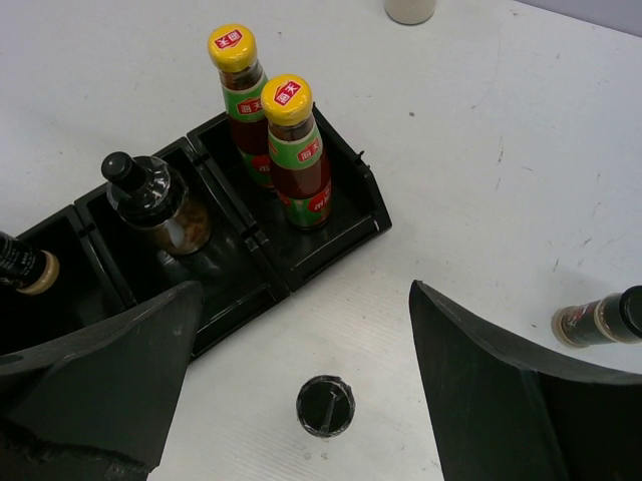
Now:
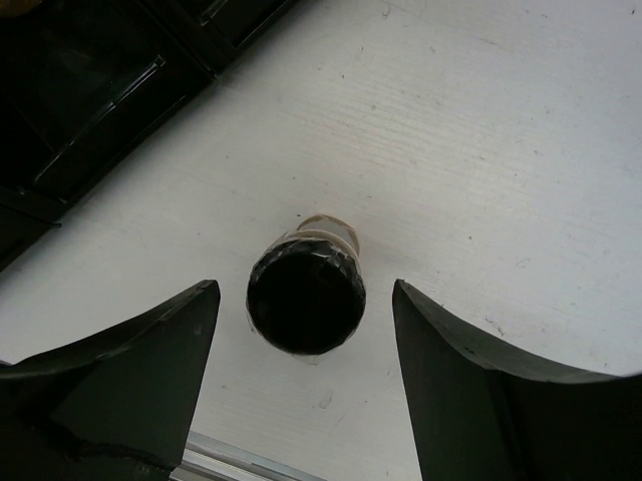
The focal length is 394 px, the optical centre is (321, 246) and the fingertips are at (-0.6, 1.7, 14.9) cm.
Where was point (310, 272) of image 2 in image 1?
[330, 390]
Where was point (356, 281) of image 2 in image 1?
[351, 397]
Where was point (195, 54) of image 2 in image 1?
[284, 283]
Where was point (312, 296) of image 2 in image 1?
[329, 402]
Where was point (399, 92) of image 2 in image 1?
[379, 311]
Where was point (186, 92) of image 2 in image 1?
[275, 300]
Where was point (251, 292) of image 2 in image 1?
[300, 399]
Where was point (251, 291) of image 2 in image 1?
[300, 398]
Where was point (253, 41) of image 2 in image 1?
[312, 279]
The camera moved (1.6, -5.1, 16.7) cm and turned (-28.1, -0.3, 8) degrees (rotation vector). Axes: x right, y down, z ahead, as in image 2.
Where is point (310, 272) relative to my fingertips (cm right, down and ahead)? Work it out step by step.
In image 1: (330, 390)
Lens distortion: small
Without the rotation = (330, 390) rotated by (28.1, 0.3, -8) degrees = (337, 188)
Parallax in y = 188 − 272 = -84 px
Pixels from centre = 188 − 246 = -58 px
Depth = (focal length × move down − pixels from centre × move ahead) / parallax = (394 × (-5.1) − (-58) × 16.7) / (-84) = (-2009.4 − (-968.6)) / (-84) = -1040.8 / (-84) = 12.4 cm
Right of the camera = (x − centre x) × depth / focal length = (310 − 321) × 12.4 / 394 = -0.3 cm
Down from the camera = (y − centre y) × depth / focal length = (272 − 246) × 12.4 / 394 = 0.8 cm
From the fingertips = (right, down, depth) − fingertips = (-0.3, 0.8, 12.4) − (-0.6, 1.7, 14.9) = (0.3, -0.9, -2.5) cm
If I closed now, would that point be between the fingertips? no
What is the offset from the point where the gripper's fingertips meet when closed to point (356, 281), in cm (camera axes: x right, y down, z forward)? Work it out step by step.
In image 1: (351, 397)
Lens distortion: small
Without the rotation = (351, 397) rotated by (28.1, 0.3, -8) degrees = (358, 192)
Parallax in y = 192 − 281 = -89 px
Pixels from centre = 192 − 246 = -54 px
Depth = (focal length × move down − pixels from centre × move ahead) / parallax = (394 × (-5.1) − (-54) × 16.7) / (-89) = (-2009.4 − (-901.8)) / (-89) = -1107.6 / (-89) = 12.4 cm
Right of the camera = (x − centre x) × depth / focal length = (356 − 321) × 12.4 / 394 = 1.1 cm
Down from the camera = (y − centre y) × depth / focal length = (281 − 246) × 12.4 / 394 = 1.1 cm
From the fingertips = (right, down, depth) − fingertips = (1.1, 1.1, 12.4) − (-0.6, 1.7, 14.9) = (1.7, -0.6, -2.5) cm
If I closed now, would that point be between the fingertips? no
